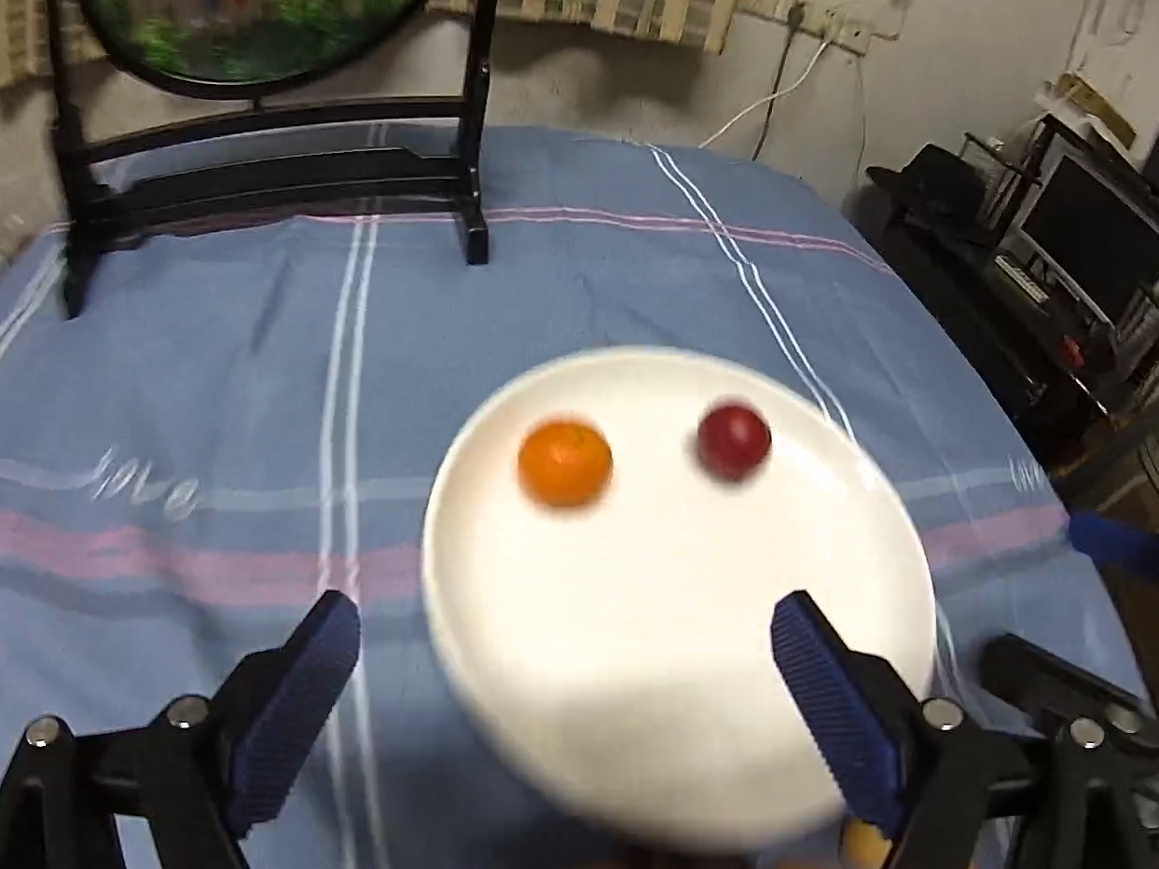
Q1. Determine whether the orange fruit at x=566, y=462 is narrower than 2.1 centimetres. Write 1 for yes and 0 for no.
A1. 0

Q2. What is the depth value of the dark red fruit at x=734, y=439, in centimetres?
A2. 28.1 centimetres.

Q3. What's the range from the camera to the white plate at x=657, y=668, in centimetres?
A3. 23.5 centimetres.

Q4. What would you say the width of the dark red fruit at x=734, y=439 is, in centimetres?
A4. 4.0 centimetres.

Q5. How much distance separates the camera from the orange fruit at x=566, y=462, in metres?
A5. 0.258 metres.

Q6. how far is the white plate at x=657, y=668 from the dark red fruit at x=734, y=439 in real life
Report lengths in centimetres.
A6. 11.9 centimetres.

